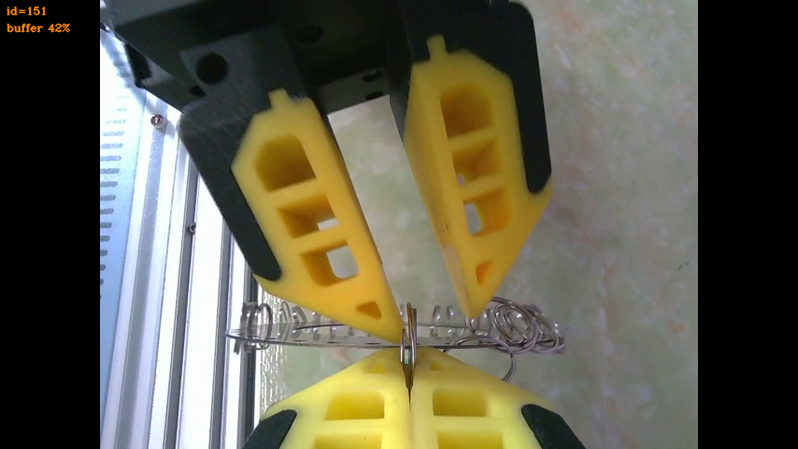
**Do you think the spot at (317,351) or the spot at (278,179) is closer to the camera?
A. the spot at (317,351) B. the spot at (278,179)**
B.

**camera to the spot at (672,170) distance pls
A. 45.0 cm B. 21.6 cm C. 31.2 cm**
C.

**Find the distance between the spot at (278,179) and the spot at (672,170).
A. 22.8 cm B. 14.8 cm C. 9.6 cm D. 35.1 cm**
D.

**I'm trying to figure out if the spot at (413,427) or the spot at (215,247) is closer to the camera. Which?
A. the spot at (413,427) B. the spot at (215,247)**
A.

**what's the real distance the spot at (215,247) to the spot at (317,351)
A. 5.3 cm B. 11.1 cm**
B.

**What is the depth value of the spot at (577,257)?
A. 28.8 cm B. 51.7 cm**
A.

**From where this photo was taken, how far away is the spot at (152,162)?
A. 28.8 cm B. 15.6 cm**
A.

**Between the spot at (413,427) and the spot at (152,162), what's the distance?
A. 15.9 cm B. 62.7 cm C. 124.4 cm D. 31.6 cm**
D.

